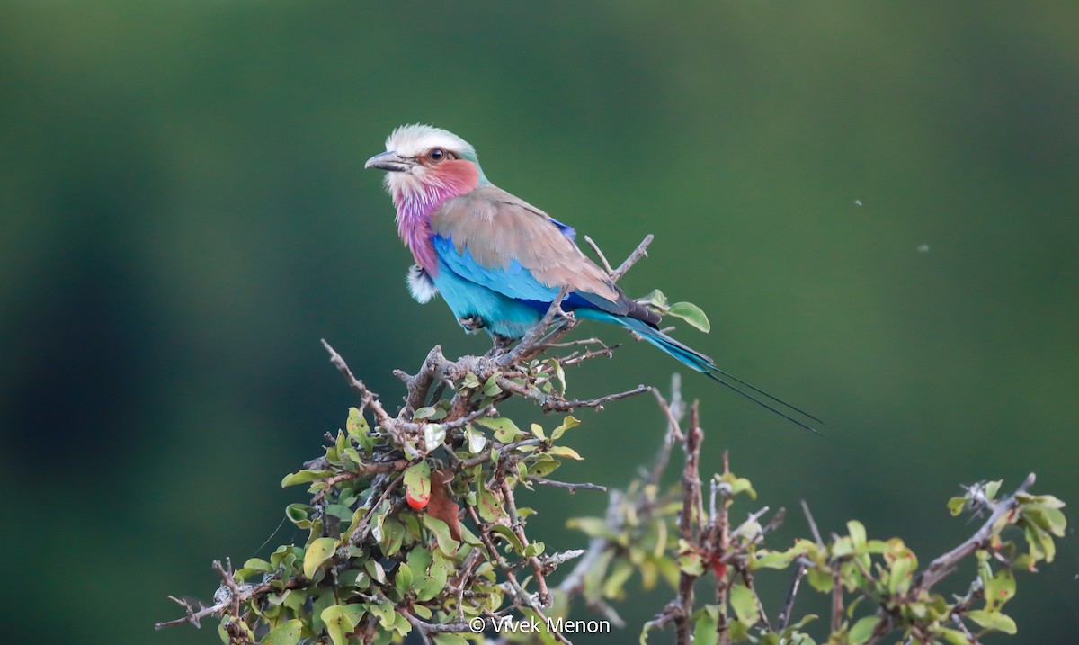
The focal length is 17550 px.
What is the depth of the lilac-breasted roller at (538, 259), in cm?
1101.1
